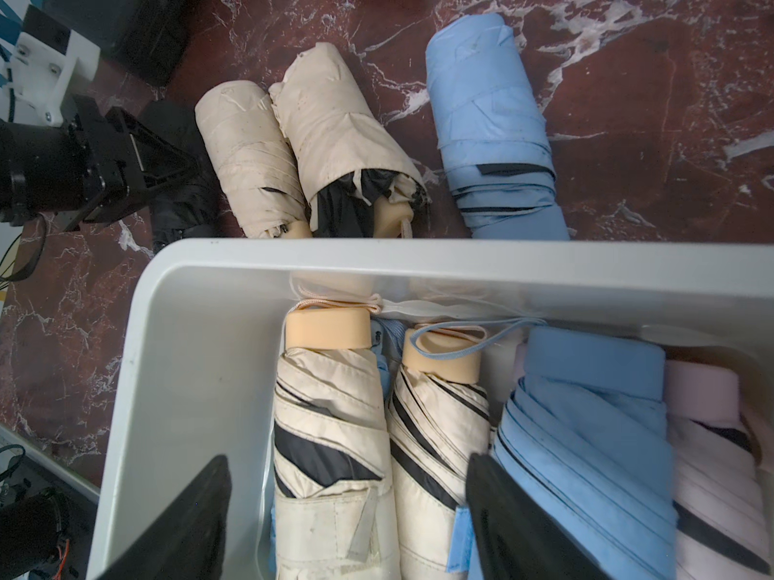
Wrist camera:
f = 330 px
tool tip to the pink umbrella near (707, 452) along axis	32 millimeters.
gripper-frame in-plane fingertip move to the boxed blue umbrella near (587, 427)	Right: 102 millimeters, down: 26 millimeters.
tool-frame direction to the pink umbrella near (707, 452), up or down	Down.
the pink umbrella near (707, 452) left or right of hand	Right.
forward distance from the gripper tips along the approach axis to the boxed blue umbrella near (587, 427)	39 millimeters.
